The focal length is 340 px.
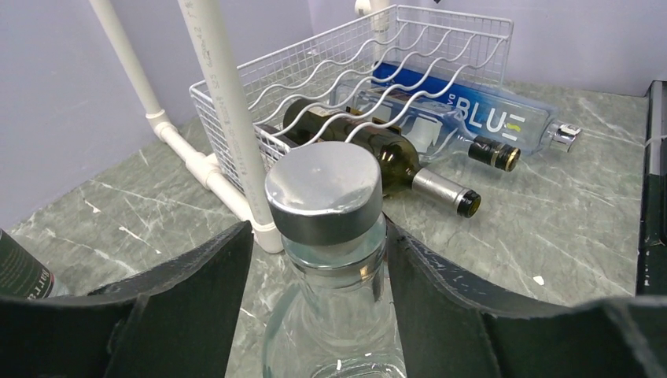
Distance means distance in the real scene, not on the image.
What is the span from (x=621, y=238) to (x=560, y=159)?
13.6 centimetres

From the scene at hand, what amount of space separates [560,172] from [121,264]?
553mm

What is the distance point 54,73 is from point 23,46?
0.043 m

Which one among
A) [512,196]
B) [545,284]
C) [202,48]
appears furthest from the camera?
[512,196]

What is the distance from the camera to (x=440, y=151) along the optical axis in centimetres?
47.8

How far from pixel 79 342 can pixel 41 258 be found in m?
0.503

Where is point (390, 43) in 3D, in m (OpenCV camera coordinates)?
(0.098, -0.248, 0.570)

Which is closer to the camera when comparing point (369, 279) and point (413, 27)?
point (369, 279)

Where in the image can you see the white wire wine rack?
[355, 79]

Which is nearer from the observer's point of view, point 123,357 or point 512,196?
point 123,357

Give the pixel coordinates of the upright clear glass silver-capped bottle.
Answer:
[324, 193]

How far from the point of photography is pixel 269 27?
30.29 inches

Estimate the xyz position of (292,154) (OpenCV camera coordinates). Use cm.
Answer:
(-1.2, -1.1, 10.2)

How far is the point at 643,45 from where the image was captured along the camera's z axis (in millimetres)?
543

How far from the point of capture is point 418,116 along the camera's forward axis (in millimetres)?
474

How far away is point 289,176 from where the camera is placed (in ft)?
0.309

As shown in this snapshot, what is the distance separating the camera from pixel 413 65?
1.750ft

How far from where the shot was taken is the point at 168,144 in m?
0.572

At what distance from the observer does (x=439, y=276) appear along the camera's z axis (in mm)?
87
